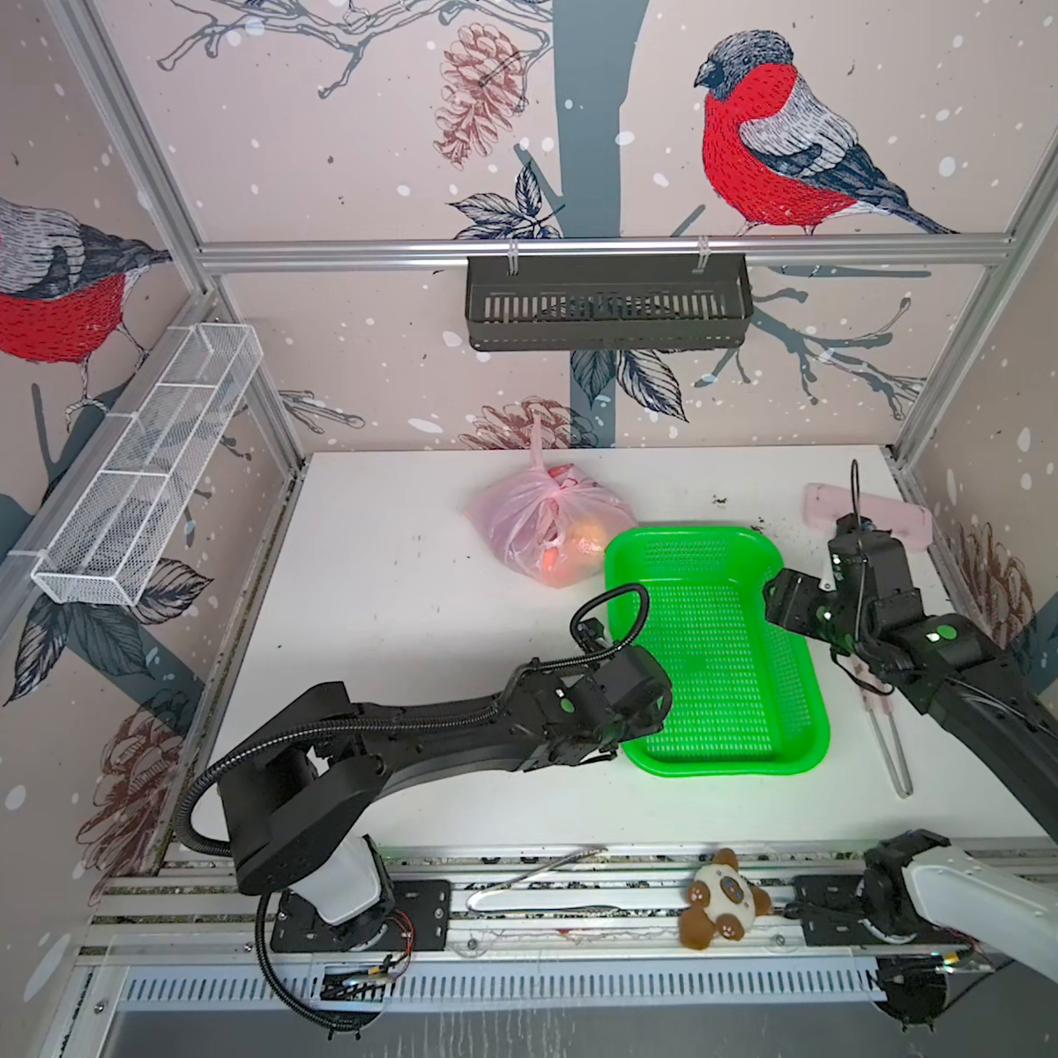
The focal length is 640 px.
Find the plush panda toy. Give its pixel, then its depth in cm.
(722, 899), 72.9 cm
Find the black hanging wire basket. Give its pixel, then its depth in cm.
(513, 302), 97.4 cm
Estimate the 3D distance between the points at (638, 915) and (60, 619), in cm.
74.6
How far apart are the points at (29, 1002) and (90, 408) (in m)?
0.64
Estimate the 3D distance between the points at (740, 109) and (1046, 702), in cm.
93.1
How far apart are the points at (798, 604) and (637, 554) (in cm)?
31.1
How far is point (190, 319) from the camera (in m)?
0.94
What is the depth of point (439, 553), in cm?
110.0
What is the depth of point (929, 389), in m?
1.17
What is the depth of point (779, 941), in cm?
72.4
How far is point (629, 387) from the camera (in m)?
1.20
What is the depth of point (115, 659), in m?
0.81
